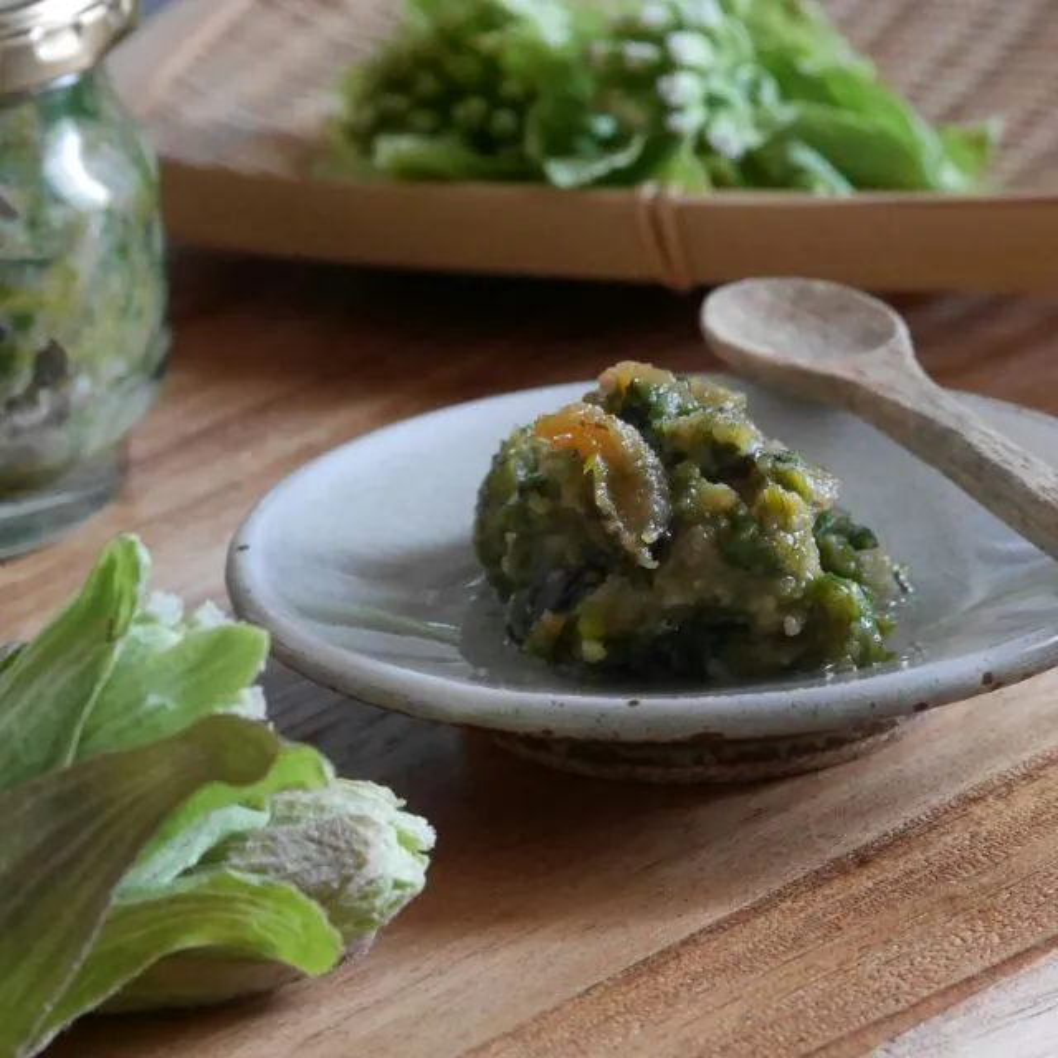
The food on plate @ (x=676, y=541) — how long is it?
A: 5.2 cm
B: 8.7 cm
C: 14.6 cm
A
